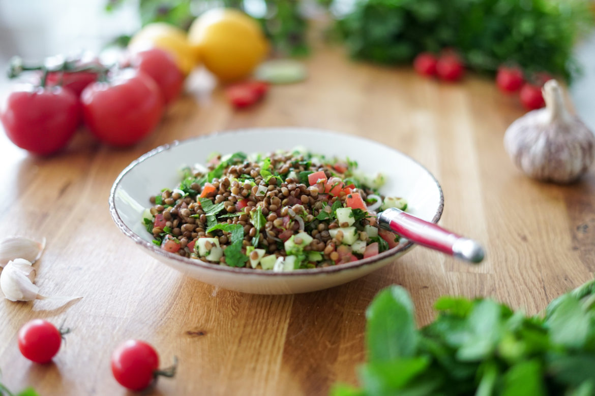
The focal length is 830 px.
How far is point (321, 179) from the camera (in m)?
0.485
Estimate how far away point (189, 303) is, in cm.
47.3
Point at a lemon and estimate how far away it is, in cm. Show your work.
Position in the image: (228, 42)
Endpoints: (194, 21), (259, 62)
Apparent size = √((259 − 194)² + (62 − 21)²) = 77 px
Actual size ≈ 7.3 cm
Distance = focal length × actual size ÷ apparent size = 830 × 7.3 ÷ 77 = 78.7 cm
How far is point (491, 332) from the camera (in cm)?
37.0
